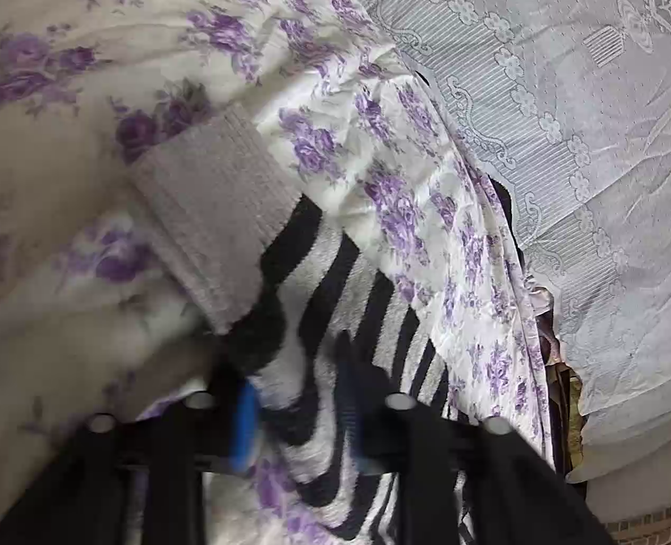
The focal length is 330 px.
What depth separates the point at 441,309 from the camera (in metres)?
0.237

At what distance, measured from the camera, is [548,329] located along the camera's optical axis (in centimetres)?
54.7

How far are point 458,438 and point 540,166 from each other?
51.7 centimetres

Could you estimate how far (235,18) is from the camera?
0.469 ft

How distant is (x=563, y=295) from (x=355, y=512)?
58.3 cm

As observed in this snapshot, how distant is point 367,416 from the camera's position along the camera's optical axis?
81 mm

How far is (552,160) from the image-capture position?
41.9 centimetres

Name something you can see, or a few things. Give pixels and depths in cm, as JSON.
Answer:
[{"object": "striped sleeve", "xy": [337, 316], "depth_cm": 12.3}]

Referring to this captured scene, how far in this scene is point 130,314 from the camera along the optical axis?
74 mm

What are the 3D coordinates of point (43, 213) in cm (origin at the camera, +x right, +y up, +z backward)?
(-7.8, 1.5, -6.0)

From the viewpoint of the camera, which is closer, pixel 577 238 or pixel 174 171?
pixel 174 171

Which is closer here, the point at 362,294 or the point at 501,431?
the point at 501,431

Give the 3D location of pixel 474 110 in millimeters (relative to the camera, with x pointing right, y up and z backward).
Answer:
(224, 248, -432)

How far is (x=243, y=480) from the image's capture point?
0.083 m

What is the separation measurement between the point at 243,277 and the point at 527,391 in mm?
473

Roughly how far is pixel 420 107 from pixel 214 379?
33.8cm

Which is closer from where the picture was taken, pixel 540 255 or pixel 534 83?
pixel 534 83

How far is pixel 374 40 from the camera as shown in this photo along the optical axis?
0.968 feet
